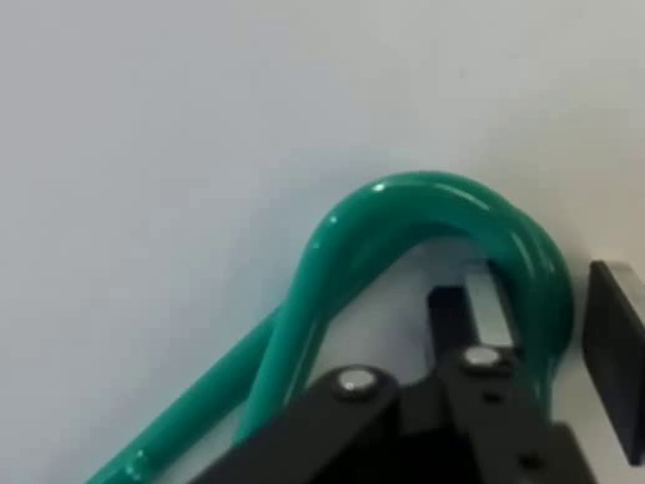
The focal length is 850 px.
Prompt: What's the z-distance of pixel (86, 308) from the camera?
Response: Somewhere near 17.7 cm.

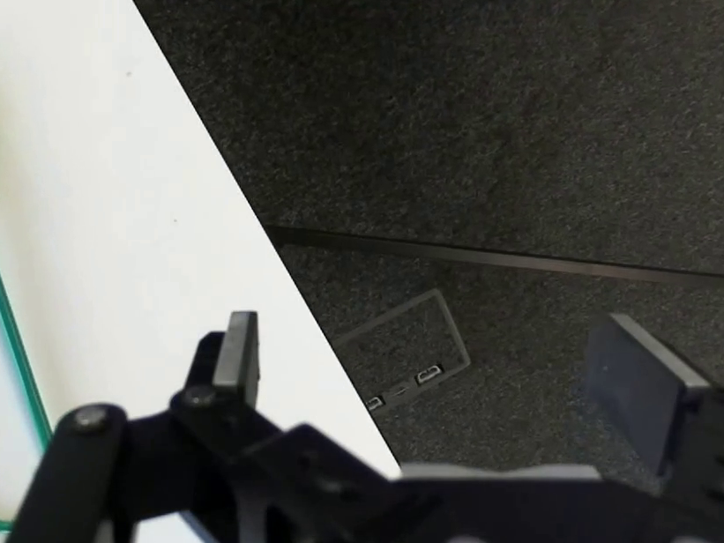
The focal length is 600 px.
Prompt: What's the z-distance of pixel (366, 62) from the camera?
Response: Somewhere near 113.2 cm.

